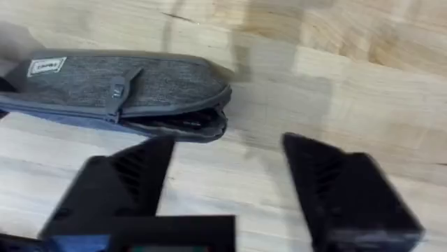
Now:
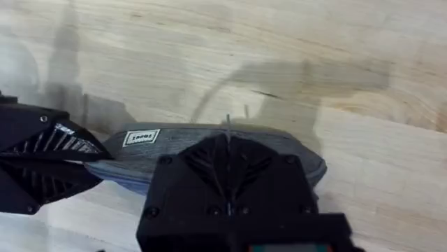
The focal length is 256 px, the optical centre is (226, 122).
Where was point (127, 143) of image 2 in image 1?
[32, 73]
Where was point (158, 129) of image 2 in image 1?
[64, 57]
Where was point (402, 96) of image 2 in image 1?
[312, 19]
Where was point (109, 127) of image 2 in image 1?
[17, 54]
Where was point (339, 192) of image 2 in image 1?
[252, 113]
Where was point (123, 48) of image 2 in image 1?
out of view
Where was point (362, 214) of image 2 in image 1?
[271, 131]
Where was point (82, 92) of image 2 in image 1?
out of view
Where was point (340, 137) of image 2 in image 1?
[253, 62]
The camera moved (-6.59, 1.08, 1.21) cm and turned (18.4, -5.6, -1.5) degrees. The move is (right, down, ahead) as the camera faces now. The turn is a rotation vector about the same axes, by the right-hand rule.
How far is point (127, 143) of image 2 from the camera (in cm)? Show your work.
Same point in image 1: (32, 73)
Lens distortion: small
With the camera's turn undone = (32, 73) rotated by (-18.4, 5.6, 1.5) degrees = (71, 152)
Disparity in x = 71 - 127 = -56 px
Pixels from centre = 71 - 226 = -155 px
Depth = (focal length · move right - pixels from centre · move ahead) / disparity = (256 · (-6.59) - (-155) · 1.21) / (-56) = (-1687.04 - (-187.55)) / (-56) = -1499.49 / (-56) = 26.8 cm
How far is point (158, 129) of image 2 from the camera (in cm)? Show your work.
Same point in image 1: (64, 57)
Lens distortion: small
With the camera's turn undone = (64, 57) rotated by (-18.4, 5.6, 1.5) degrees = (102, 138)
Disparity in x = 102 - 158 = -56 px
Pixels from centre = 102 - 226 = -124 px
Depth = (focal length · move right - pixels from centre · move ahead) / disparity = (256 · (-6.59) - (-124) · 1.21) / (-56) = (-1687.04 - (-150.04)) / (-56) = -1537 / (-56) = 27.4 cm
